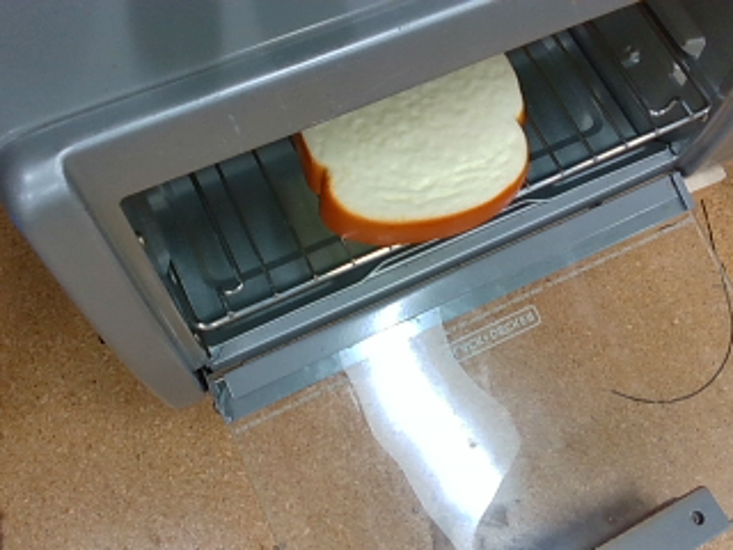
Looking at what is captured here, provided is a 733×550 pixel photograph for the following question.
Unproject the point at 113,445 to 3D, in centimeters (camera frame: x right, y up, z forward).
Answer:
(-14.9, -9.7, 39.8)

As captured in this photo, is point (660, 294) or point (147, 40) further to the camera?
point (660, 294)

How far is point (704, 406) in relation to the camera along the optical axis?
1.413 ft

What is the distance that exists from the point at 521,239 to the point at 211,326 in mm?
170

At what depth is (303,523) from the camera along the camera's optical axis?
1.281 feet

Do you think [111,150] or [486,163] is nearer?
[111,150]

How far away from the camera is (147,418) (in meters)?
0.40

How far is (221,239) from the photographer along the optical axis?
14.31 inches

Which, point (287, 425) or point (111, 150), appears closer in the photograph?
point (111, 150)

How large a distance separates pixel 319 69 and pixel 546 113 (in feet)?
0.74

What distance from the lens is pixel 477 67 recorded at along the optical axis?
1.038ft

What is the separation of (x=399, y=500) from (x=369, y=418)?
0.05 m

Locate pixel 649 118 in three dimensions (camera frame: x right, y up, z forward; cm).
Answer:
(14.8, 8.5, 38.5)

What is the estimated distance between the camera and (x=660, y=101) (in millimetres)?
379

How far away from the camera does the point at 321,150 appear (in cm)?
29.7

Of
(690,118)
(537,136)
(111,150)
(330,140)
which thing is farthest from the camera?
(537,136)

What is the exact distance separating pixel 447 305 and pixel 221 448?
6.07 inches

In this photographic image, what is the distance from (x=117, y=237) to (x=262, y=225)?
0.15 meters

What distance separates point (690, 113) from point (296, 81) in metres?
0.24

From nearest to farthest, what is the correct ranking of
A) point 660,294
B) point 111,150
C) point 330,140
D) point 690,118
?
point 111,150 < point 330,140 < point 690,118 < point 660,294

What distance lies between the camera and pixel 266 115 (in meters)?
0.21

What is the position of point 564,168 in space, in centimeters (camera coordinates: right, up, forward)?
(10.1, 5.7, 38.3)

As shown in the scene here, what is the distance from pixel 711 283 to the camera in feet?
1.51
